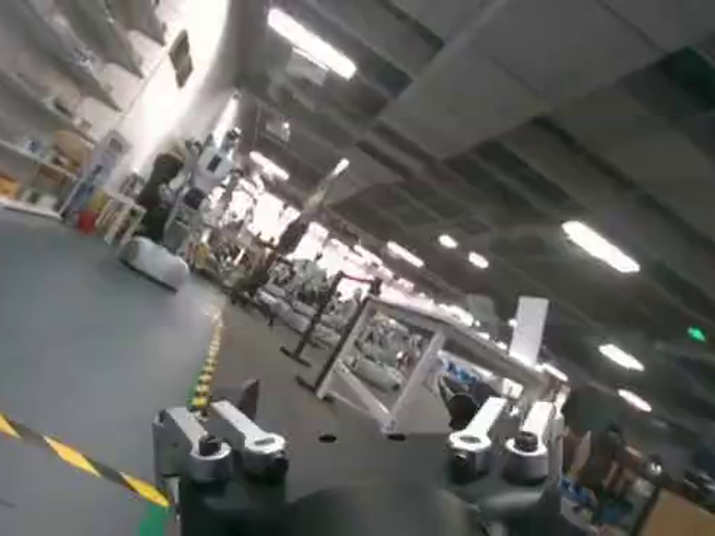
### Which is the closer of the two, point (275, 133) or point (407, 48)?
point (407, 48)

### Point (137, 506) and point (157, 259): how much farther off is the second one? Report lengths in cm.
369

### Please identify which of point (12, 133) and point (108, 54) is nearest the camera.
point (12, 133)

